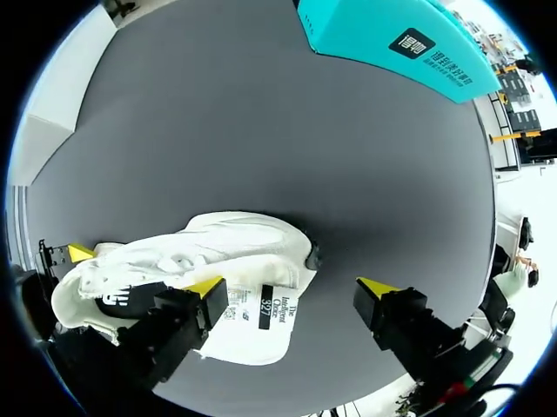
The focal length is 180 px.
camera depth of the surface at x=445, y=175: 9 inches
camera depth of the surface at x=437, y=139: 9 inches
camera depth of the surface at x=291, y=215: 7 inches
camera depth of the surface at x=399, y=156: 8 inches
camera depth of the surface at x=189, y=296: 3 inches
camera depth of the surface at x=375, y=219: 8 inches
